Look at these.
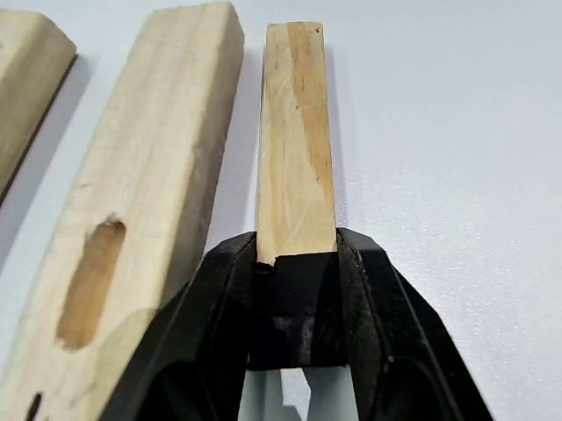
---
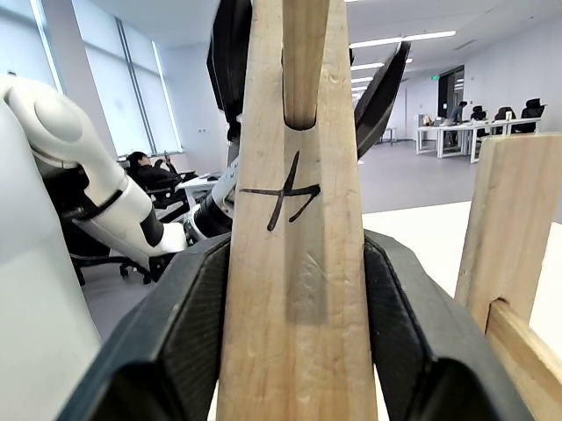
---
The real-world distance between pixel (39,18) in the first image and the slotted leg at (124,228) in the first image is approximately 12.1 cm.
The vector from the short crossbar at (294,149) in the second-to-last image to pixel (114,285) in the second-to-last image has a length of 7.9 cm.
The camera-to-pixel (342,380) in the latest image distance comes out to 7.3 cm.
